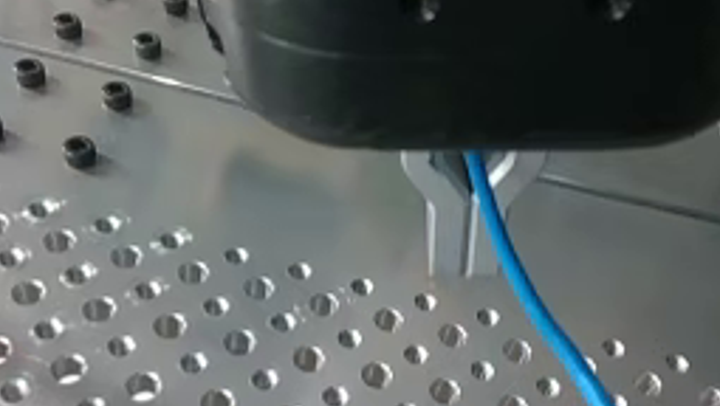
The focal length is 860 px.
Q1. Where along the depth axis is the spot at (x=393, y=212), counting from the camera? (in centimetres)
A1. 28.7 centimetres.

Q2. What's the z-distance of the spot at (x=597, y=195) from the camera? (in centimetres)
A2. 30.8 centimetres.

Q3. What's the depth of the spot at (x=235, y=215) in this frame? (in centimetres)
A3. 27.6 centimetres.

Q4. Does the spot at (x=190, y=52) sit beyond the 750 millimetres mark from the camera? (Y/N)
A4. N.

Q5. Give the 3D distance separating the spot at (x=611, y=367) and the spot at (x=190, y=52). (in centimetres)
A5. 19.0 centimetres.

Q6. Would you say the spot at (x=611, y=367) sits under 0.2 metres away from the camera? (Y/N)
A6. N.

